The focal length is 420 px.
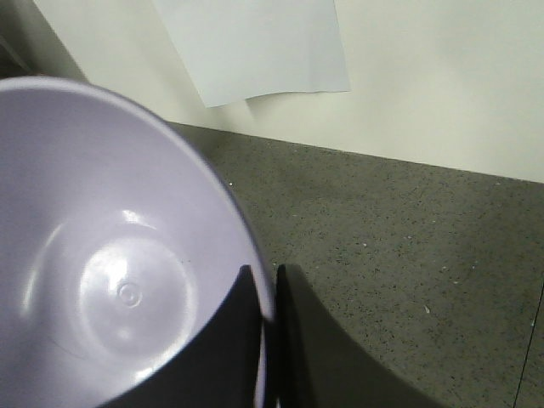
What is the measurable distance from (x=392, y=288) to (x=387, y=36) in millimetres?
268

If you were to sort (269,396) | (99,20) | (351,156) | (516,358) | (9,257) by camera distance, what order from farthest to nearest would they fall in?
(99,20), (351,156), (516,358), (9,257), (269,396)

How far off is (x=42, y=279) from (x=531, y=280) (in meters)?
0.434

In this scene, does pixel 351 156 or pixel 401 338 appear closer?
pixel 401 338

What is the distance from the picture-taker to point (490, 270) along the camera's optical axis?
439mm

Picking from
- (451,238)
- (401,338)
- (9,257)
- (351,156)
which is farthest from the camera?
(351,156)

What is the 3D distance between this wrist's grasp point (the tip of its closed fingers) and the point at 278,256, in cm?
42.2

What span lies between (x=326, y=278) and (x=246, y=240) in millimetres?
400

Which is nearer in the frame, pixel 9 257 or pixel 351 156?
pixel 9 257

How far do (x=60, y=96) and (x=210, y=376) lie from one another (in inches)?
3.67

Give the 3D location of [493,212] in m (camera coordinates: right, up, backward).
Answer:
(0.249, -0.030, -0.481)

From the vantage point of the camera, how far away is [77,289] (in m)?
0.161

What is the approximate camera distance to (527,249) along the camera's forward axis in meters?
0.441

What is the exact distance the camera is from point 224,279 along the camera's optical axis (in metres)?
0.144

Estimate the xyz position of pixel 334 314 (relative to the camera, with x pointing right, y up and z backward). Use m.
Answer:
(0.067, -0.141, -0.462)

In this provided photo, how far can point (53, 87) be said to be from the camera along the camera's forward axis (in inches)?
4.63

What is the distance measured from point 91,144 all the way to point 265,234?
0.440 meters

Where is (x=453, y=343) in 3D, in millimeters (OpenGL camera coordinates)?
(172, -151, -405)

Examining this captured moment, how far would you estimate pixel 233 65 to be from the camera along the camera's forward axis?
0.545 metres

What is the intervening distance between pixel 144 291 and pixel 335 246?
38.5 centimetres

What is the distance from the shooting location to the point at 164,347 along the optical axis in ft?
0.508

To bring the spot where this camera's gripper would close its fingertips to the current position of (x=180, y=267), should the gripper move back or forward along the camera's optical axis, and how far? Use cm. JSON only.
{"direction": "forward", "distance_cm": 3.6}

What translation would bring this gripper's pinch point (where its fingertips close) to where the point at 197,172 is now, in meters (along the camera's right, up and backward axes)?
(-0.024, 0.034, -0.013)

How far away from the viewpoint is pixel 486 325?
40.7 cm

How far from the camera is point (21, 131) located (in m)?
0.134

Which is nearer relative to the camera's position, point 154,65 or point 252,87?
point 252,87

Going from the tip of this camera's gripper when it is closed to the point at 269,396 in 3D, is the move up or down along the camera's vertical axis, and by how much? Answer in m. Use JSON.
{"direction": "down", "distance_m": 0.018}
